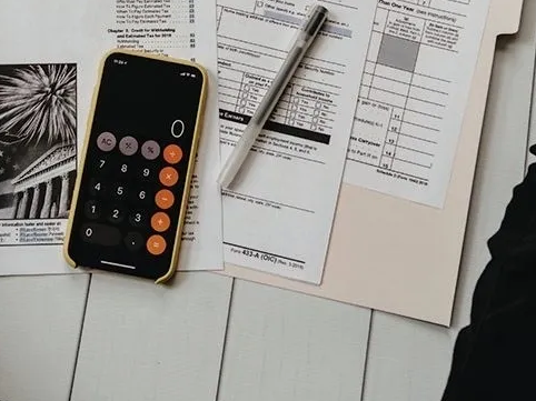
Operator: What's the biggest dimension of the yellow phone case at pixel (187, 172)?
A) 9.4cm B) 6.0cm C) 14.9cm D) 23.4cm
Robot: C
Operator: Measure the width of the smartphone at pixel (137, 166) from the image.
A) 7.3cm B) 4.4cm
Robot: A
Operator: i need the depth for the smartphone at pixel (137, 166)
A) 163.2cm B) 84.1cm C) 613.7cm D) 316.5cm
Robot: B
